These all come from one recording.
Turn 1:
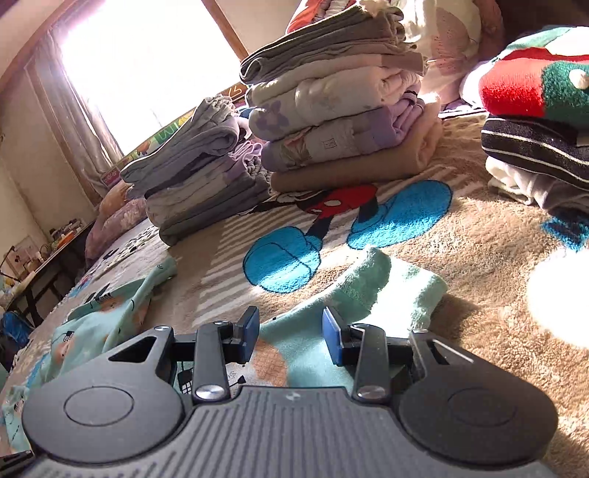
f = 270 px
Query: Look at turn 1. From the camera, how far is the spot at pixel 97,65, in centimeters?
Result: Around 125.5 centimetres.
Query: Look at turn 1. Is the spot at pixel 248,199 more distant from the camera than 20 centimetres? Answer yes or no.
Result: Yes.
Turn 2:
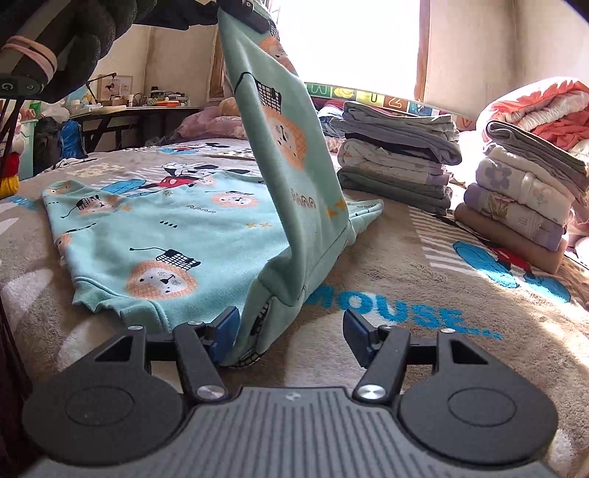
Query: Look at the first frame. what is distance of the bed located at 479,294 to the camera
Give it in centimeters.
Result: Around 10.5 centimetres.
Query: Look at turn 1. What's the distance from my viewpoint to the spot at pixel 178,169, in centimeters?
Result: Around 43.9 centimetres.
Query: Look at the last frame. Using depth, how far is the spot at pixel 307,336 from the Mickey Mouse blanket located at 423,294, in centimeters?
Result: Around 12.5 centimetres.
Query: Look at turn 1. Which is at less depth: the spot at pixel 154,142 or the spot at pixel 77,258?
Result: The spot at pixel 154,142.
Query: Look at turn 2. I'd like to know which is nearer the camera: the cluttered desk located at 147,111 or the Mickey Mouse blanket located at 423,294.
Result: The Mickey Mouse blanket.
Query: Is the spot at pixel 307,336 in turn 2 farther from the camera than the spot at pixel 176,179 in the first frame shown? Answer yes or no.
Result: No.
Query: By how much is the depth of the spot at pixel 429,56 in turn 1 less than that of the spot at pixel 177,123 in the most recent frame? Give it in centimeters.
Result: 153.0 centimetres.
